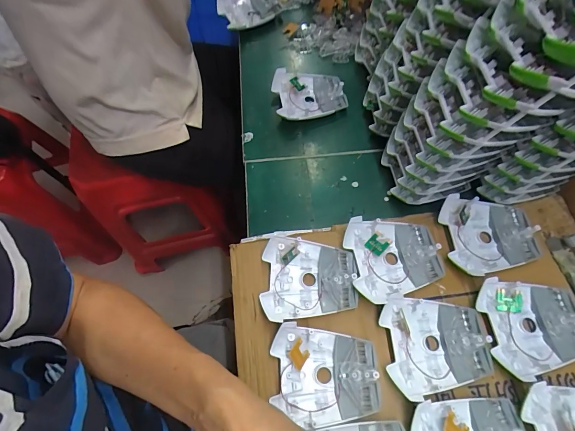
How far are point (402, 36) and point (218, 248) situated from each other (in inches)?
32.62

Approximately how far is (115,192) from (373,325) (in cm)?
65.7

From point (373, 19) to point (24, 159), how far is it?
0.932 meters

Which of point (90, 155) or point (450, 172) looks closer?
point (450, 172)

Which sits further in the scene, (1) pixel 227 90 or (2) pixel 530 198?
(1) pixel 227 90

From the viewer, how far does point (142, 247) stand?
0.972m

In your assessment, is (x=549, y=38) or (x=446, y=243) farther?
(x=446, y=243)

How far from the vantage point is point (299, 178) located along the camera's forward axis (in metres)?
0.463

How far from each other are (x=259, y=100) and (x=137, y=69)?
197 mm

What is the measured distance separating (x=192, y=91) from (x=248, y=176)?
0.863 feet

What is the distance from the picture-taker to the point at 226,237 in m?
1.002

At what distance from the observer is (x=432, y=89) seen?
343 mm

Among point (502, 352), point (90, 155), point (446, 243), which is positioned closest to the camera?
point (502, 352)

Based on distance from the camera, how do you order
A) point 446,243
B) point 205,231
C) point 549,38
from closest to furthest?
point 549,38, point 446,243, point 205,231

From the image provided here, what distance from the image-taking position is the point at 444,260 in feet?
1.302

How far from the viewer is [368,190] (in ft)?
1.501

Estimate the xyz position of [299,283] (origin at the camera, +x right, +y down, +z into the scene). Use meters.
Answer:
(0.015, 0.081, 0.390)

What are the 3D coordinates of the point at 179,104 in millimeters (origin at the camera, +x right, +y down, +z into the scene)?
(-197, -201, 593)

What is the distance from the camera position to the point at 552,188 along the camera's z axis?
426 millimetres

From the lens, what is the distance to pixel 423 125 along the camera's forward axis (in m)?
0.385

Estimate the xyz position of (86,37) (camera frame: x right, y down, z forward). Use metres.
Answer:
(-0.283, -0.252, 0.460)

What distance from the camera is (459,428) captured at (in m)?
0.314

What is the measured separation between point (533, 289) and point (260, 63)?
19.40 inches
